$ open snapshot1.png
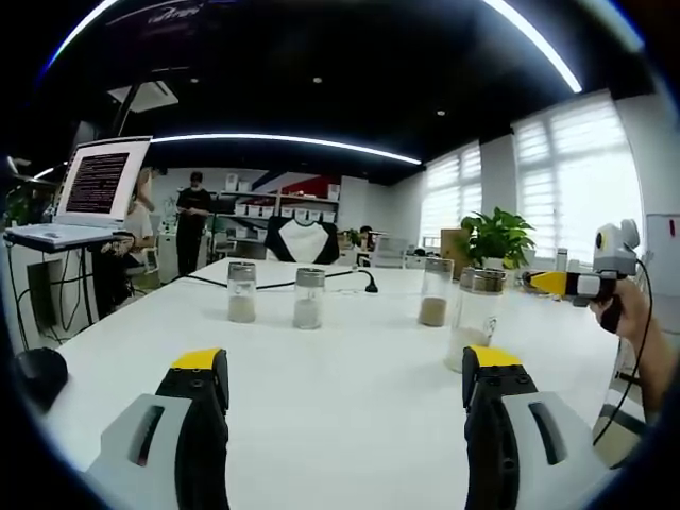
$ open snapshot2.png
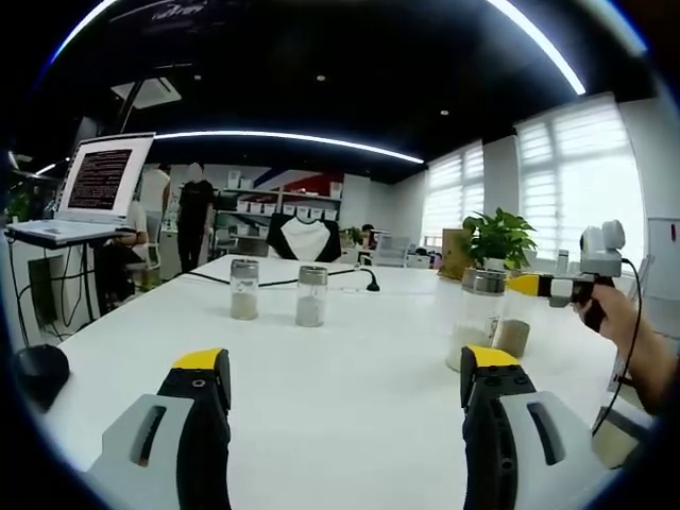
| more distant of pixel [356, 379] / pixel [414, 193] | Pixel [414, 193] |
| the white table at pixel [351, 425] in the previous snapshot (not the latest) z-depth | 13 cm |
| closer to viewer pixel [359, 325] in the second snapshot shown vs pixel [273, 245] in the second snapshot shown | Pixel [359, 325] in the second snapshot shown |
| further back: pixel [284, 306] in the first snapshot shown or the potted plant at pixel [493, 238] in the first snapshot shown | The potted plant at pixel [493, 238] in the first snapshot shown |
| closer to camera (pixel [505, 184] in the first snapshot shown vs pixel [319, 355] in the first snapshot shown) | Pixel [319, 355] in the first snapshot shown |
